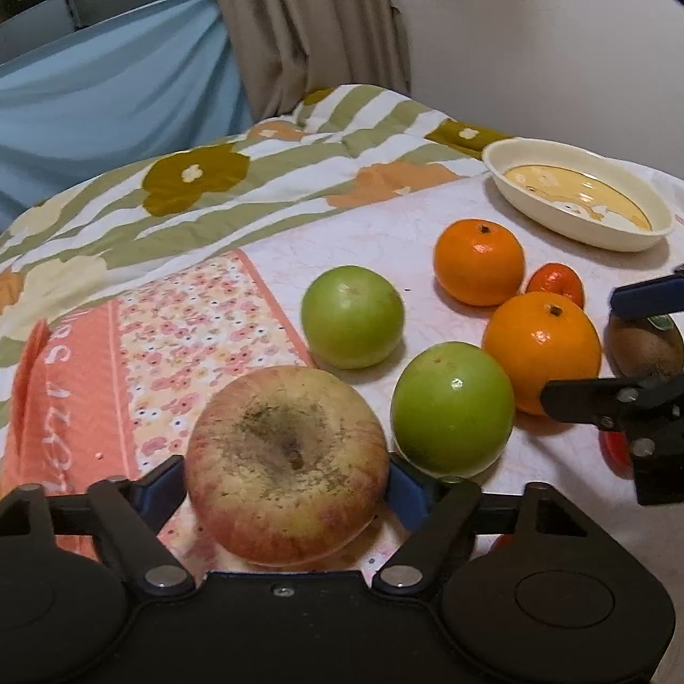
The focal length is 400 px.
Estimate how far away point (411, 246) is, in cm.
27.1
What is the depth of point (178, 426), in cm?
20.6
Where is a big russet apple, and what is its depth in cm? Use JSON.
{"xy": [287, 462], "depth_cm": 11.4}
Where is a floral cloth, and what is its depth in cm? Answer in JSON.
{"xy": [183, 320], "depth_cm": 26.4}
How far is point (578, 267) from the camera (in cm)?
22.7
